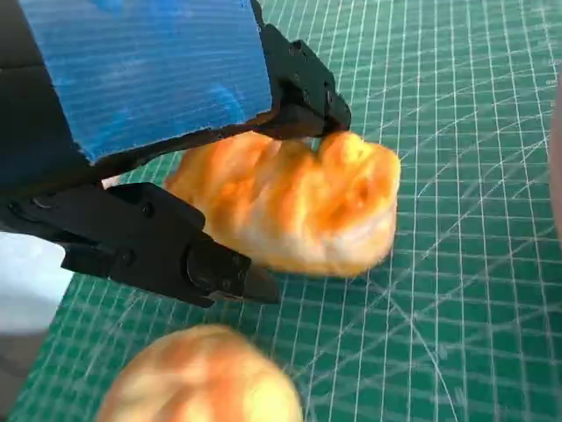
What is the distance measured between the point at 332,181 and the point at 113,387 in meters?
0.109

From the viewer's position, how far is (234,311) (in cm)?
17.0

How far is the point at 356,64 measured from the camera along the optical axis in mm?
234

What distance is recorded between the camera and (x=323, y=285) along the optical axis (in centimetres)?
16.5

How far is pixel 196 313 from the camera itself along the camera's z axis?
176mm

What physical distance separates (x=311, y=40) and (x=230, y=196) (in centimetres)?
17.8

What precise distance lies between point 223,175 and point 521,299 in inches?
5.22

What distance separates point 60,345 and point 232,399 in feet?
0.449

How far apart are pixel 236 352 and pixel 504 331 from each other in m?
0.105

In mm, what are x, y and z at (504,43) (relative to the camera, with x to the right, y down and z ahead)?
(136, -103, 207)

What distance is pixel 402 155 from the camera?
7.40 inches

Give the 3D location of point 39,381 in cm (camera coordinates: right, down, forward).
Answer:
(-12.9, 9.0, 18.2)

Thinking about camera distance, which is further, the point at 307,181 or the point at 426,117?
the point at 426,117

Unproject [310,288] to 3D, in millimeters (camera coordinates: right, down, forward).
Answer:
(15, 36, 165)

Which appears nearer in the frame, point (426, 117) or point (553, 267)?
point (553, 267)

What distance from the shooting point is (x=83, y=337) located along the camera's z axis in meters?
0.188

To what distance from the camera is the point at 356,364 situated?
0.144m

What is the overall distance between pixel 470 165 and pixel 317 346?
11.8 centimetres

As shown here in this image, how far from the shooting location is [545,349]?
0.421 ft

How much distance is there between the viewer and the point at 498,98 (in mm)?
189
